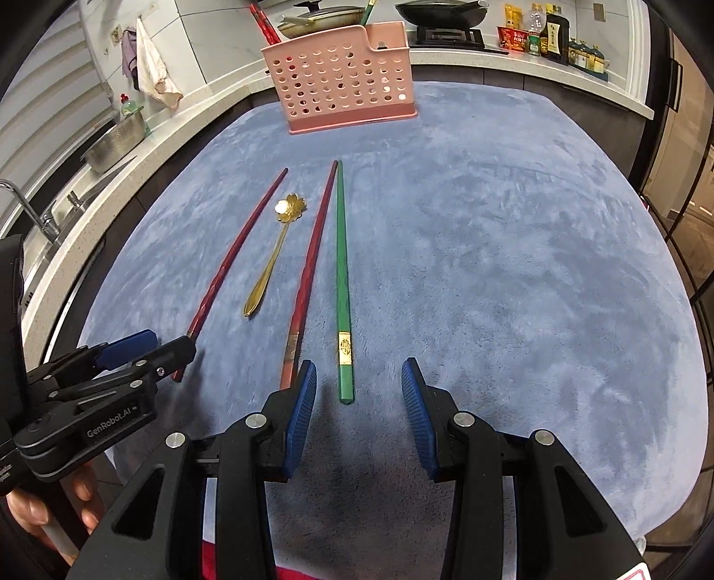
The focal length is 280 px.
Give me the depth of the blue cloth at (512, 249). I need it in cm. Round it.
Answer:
17cm
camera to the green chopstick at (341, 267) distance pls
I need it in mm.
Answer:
183mm
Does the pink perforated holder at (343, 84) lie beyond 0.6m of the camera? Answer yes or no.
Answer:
no
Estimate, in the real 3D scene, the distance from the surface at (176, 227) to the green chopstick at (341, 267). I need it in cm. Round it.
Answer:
24cm
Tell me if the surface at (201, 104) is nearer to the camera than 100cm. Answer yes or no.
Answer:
yes
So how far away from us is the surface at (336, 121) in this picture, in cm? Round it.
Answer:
32cm
